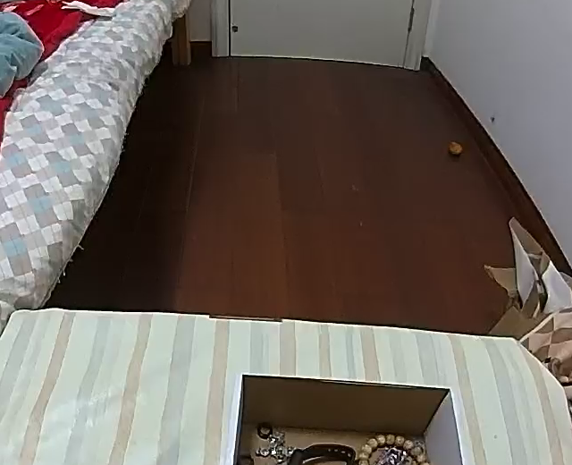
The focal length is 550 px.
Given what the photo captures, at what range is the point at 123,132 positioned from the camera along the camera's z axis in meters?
0.914

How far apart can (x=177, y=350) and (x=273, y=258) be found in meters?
0.805

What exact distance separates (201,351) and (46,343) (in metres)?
0.159

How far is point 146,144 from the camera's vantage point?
1.713 meters

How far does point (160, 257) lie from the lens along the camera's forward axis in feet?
4.207

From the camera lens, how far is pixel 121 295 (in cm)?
117.0

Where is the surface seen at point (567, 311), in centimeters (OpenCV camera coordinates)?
(50.1, 11.0, 87.3)

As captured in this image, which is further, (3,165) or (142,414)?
(3,165)

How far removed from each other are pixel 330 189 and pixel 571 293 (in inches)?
29.98

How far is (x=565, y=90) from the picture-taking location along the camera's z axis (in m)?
1.317

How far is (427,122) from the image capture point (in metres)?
2.023

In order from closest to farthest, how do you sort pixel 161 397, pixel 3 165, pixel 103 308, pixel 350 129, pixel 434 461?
pixel 434 461 → pixel 161 397 → pixel 3 165 → pixel 103 308 → pixel 350 129

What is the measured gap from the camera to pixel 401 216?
59.35 inches

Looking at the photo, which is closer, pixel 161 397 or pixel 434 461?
pixel 434 461

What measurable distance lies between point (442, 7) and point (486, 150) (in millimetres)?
765

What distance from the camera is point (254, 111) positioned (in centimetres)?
194.4

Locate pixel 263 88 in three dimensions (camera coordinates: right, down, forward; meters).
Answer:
(-0.075, -0.571, 2.119)

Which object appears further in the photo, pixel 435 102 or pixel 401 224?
pixel 435 102

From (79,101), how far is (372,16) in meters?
1.756

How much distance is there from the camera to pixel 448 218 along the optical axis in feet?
5.019

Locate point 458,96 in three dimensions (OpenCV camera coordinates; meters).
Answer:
(0.692, -0.571, 2.097)

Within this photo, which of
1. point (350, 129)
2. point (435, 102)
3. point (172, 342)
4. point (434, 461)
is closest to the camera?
point (434, 461)

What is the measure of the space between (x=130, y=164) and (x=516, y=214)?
3.849 ft
